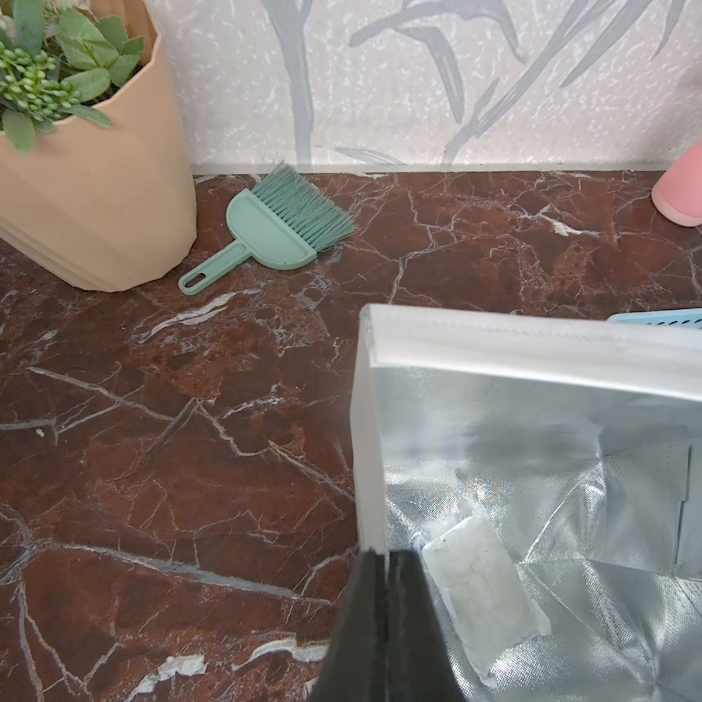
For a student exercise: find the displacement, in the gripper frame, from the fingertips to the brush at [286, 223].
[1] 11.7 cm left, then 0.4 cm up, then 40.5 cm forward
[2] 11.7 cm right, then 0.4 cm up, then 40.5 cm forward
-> [1]
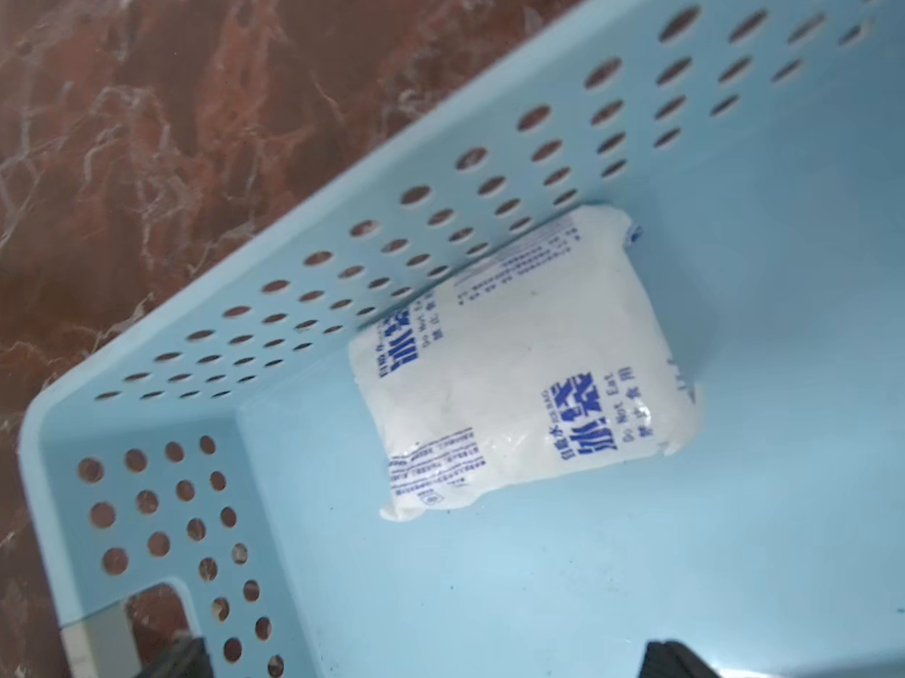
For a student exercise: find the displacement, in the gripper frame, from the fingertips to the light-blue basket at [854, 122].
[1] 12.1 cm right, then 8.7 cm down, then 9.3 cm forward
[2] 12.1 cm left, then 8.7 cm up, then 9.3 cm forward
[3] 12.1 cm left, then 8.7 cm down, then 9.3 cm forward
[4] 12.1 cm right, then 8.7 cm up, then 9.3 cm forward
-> [4]
